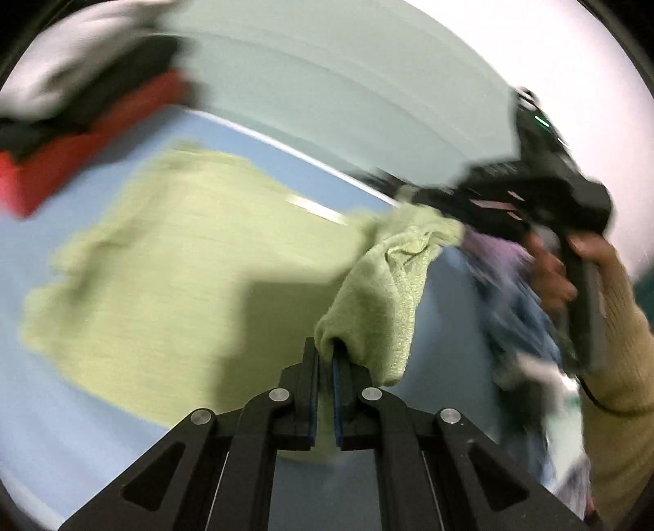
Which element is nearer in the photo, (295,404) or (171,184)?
(295,404)

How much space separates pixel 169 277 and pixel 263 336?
9.5cm

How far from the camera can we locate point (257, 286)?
221 mm

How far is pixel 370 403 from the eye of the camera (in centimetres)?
7.3

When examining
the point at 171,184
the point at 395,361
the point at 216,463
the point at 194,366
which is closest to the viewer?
the point at 216,463

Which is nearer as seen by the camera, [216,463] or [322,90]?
[216,463]

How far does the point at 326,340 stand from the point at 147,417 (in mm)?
139

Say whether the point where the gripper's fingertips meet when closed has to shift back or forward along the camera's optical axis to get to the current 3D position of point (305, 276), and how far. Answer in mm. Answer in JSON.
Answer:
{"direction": "forward", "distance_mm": 121}

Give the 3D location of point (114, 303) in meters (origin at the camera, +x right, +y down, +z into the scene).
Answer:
(-0.167, 0.022, 0.147)

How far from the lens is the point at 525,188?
14.5 centimetres

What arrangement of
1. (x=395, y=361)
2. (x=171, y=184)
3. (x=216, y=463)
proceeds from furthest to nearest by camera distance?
(x=171, y=184) → (x=395, y=361) → (x=216, y=463)

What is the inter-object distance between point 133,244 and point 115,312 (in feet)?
0.224

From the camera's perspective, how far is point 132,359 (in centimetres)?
13.6

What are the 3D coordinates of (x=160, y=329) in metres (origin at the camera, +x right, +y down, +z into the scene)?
(-0.125, 0.041, 0.159)

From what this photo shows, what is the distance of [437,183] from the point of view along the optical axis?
17.03 inches

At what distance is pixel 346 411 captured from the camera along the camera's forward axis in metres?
0.073

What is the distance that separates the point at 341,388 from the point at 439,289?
12.43 inches

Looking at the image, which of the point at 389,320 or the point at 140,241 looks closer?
the point at 389,320

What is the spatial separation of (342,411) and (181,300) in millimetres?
164

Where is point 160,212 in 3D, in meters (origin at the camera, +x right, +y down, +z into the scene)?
(-0.167, -0.064, 0.210)

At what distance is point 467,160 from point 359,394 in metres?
0.479

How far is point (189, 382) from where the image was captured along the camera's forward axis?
14.8cm

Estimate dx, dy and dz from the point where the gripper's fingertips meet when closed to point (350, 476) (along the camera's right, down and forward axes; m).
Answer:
(0.021, 0.130, 0.027)

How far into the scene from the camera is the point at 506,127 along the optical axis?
31.8 cm

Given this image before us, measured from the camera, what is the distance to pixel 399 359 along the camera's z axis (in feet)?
0.352

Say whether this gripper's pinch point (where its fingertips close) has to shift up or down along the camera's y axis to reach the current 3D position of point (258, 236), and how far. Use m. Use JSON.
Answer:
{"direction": "up", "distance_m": 0.075}

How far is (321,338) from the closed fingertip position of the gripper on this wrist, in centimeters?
1.9
